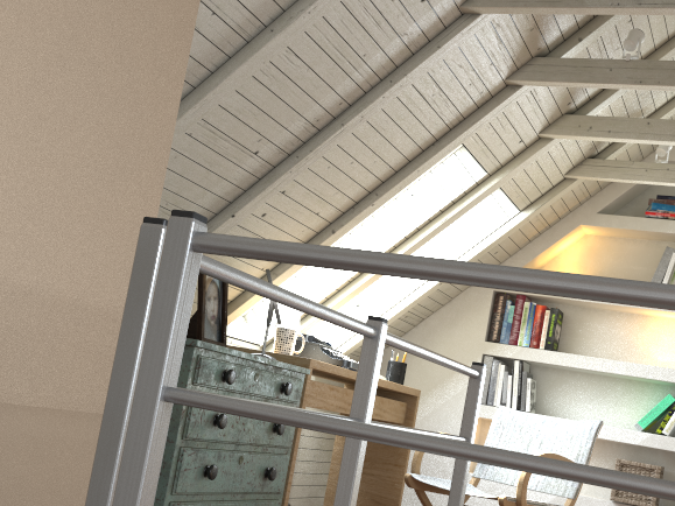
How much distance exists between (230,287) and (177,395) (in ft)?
8.98

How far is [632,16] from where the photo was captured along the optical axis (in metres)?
3.78

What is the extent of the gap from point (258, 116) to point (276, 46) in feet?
1.09

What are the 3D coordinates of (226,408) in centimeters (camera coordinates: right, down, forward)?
(-12, 16, 106)

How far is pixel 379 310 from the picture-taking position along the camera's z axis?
497 cm

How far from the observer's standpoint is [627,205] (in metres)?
5.33

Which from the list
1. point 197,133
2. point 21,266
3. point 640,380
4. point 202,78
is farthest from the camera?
point 640,380

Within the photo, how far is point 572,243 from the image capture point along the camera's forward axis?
17.7 ft

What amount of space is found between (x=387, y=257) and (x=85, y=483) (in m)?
1.26

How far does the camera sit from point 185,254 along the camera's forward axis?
1107mm

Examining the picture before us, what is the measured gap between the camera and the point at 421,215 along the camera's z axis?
4.31m

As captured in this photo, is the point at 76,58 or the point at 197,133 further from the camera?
the point at 197,133

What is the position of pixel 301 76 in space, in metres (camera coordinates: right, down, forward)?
(-0.10, -0.50, 2.94)

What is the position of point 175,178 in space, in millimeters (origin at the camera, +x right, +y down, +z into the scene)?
(-477, -216, 3021)

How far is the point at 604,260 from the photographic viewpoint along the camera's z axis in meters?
5.31

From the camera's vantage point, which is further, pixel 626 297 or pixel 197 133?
pixel 197 133

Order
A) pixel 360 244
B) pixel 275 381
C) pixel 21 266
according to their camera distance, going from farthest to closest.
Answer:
pixel 360 244, pixel 275 381, pixel 21 266

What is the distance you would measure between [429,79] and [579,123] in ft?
3.35

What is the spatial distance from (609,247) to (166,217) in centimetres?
289

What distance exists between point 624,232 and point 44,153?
387 cm

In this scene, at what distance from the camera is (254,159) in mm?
3170

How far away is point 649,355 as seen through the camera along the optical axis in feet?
16.8

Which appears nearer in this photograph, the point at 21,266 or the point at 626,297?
the point at 626,297
